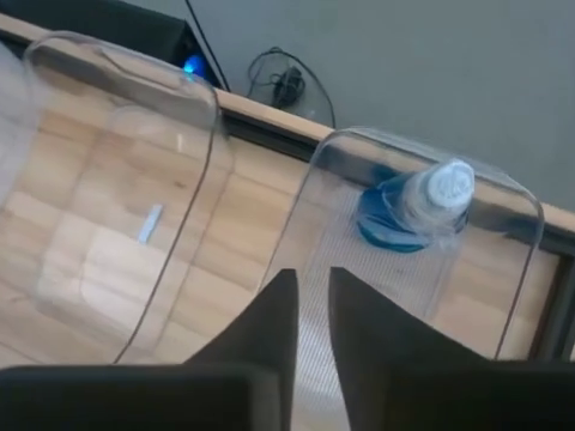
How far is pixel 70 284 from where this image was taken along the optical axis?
37.7 cm

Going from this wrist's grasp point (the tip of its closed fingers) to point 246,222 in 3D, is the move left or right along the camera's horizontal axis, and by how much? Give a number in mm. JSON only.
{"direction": "left", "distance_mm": 47}

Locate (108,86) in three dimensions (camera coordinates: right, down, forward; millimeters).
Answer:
(-186, -134, 398)

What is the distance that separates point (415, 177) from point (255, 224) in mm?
189

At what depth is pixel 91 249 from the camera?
1.246 ft

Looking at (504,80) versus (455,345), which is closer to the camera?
(455,345)

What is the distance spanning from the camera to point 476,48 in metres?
1.232

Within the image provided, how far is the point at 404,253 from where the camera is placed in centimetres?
35.4

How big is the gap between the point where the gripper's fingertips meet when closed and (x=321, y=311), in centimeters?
25.5

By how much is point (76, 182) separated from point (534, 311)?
1.473 ft

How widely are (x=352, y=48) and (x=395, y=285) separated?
1.103m

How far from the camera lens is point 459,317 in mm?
343

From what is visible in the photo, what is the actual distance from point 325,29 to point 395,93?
32.1 centimetres

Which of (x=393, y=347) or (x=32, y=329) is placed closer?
(x=393, y=347)

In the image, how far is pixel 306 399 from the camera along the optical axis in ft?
1.127

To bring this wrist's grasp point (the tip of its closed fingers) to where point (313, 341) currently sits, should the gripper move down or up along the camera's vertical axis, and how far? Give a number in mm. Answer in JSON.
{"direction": "down", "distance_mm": 95}

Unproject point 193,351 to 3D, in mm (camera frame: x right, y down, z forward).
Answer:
(-88, 127, 358)

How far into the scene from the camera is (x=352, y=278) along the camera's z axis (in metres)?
0.098

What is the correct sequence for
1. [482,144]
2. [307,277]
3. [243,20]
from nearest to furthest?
1. [307,277]
2. [482,144]
3. [243,20]

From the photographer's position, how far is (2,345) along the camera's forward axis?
1.226 feet

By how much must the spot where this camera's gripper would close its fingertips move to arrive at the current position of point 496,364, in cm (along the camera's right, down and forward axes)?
(1.3, -0.5, -7.1)

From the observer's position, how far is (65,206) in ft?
1.274

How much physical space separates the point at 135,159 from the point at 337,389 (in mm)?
293

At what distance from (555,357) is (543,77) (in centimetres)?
118.1

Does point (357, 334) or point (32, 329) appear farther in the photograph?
point (32, 329)

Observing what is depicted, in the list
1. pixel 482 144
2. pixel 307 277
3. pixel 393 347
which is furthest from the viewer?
pixel 482 144

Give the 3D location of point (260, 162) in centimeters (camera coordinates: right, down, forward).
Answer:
(-2.6, -5.2, 37.8)
